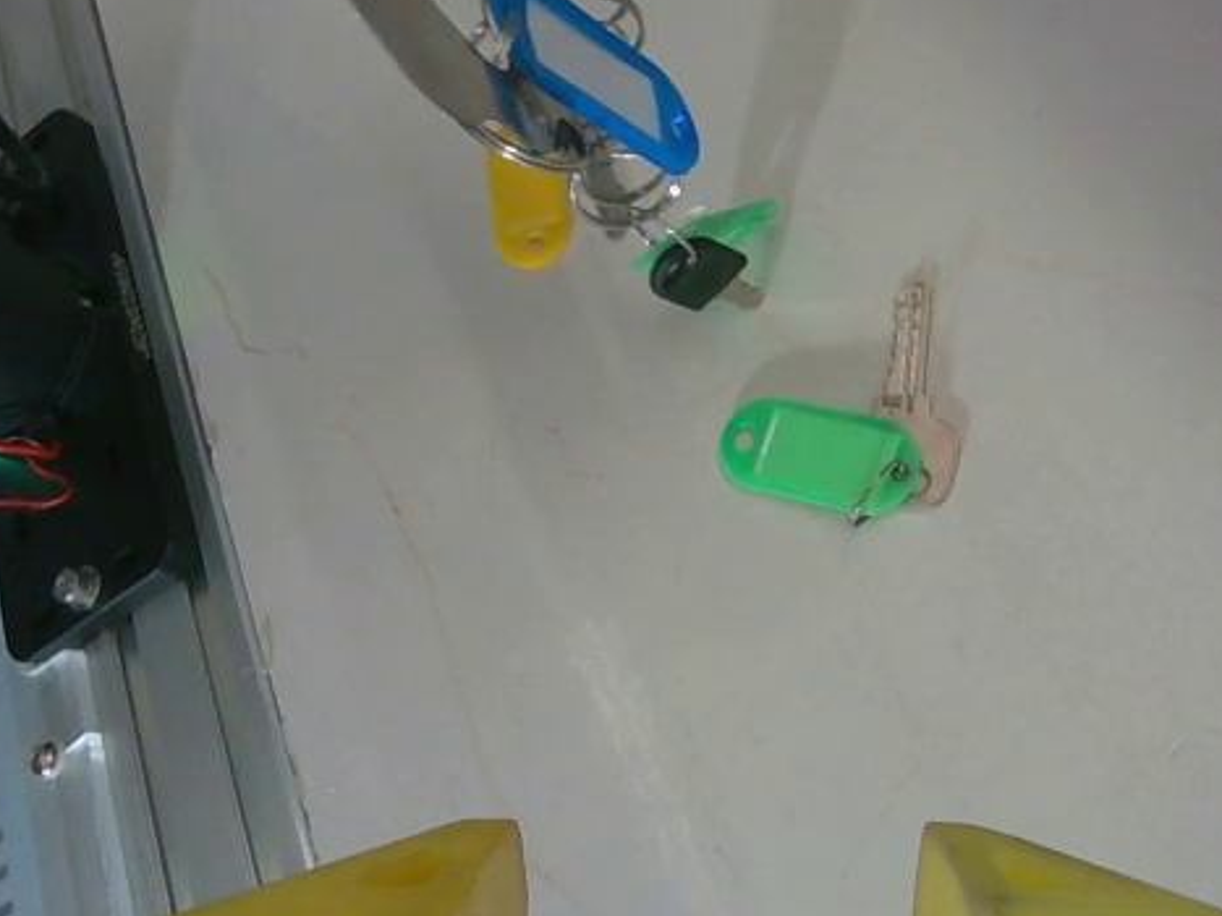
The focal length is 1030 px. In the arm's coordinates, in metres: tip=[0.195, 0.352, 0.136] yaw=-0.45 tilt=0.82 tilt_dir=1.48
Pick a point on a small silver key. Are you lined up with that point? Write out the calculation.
Small silver key: at (906, 404)
Going straight down, the gripper lands at: (936, 837)
Error right in the image ~ -0.001 m
Error up in the image ~ 0.091 m
Image right, in the arm's axes = (cos(yaw), sin(yaw)) = (cos(-0.45), sin(-0.45)) = (0.900, -0.435)
Image up, in the arm's axes = (-sin(yaw), cos(yaw)) = (0.435, 0.900)
Move = error right * image right + error up * image up = -0.001 * (0.900, -0.435) + 0.091 * (0.435, 0.900) = (0.039, 0.082) m
Target = tip + move = (0.195, 0.352) + (0.039, 0.082) = (0.234, 0.434) m
Length of the move = sqrt(0.039**2 + 0.082**2) = 0.091 m
Lined up (within 0.02 m)? 0.091 >= 0.02, so no
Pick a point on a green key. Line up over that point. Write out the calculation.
Green key: at (854, 464)
Going straight down, the gripper lands at: (936, 837)
Error right in the image ~ -0.013 m
Error up in the image ~ 0.077 m
Image right, in the arm's axes = (cos(yaw), sin(yaw)) = (cos(-0.45), sin(-0.45)) = (0.900, -0.435)
Image up, in the arm's axes = (-sin(yaw), cos(yaw)) = (0.435, 0.900)
Move = error right * image right + error up * image up = -0.013 * (0.900, -0.435) + 0.077 * (0.435, 0.900) = (0.022, 0.075) m
Target = tip + move = (0.195, 0.352) + (0.022, 0.075) = (0.217, 0.427) m
Length of the move = sqrt(0.022**2 + 0.075**2) = 0.078 m
Already lined up (within 0.02 m)? 0.078 >= 0.02, so no
